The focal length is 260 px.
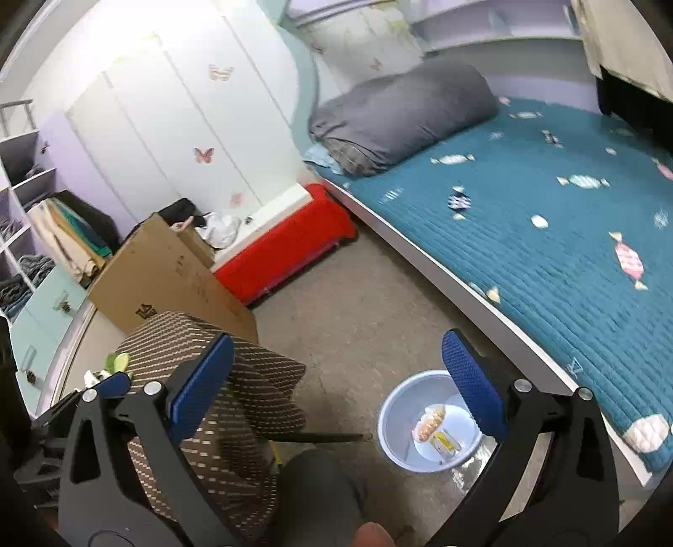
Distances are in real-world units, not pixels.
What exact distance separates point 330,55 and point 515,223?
1.47 meters

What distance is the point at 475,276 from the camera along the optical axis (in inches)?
19.21

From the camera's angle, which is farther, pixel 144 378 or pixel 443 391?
pixel 443 391

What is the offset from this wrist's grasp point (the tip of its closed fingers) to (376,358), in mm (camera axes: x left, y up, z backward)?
(-146, -345, -808)

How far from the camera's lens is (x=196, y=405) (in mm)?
70

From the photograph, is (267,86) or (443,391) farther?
(267,86)

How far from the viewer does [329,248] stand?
1.60 m

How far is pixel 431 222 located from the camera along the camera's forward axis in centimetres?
67.6

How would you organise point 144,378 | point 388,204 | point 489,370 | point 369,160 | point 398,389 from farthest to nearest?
point 369,160
point 388,204
point 398,389
point 144,378
point 489,370

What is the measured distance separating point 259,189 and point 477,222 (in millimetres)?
1322

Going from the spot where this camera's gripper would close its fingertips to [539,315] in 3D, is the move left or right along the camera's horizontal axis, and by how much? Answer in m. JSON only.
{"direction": "right", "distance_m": 0.354}

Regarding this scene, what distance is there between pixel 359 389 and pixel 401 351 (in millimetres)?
211

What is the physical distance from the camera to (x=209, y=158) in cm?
134.0

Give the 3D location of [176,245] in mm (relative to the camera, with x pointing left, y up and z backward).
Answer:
(768, 66, -1059)

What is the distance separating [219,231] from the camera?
1.35 metres

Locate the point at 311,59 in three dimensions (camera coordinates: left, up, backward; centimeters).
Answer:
(16.2, 120.5, -121.6)

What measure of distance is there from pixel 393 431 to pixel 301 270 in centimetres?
115.5

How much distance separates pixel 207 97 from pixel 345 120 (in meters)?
0.87

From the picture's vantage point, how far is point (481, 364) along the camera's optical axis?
79 mm

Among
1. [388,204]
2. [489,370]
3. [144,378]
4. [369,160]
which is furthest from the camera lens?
[369,160]

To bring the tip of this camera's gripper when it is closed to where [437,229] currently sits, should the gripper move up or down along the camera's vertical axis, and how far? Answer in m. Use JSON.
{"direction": "up", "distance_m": 0.115}

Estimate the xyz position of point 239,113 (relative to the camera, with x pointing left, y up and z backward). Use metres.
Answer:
(0.581, 0.854, -1.274)

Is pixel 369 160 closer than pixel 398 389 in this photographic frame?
No

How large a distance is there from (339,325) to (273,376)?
0.66 m

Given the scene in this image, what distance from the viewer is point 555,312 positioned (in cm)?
32.9

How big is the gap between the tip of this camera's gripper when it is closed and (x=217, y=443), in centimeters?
17.7

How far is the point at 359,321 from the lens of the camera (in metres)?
1.11
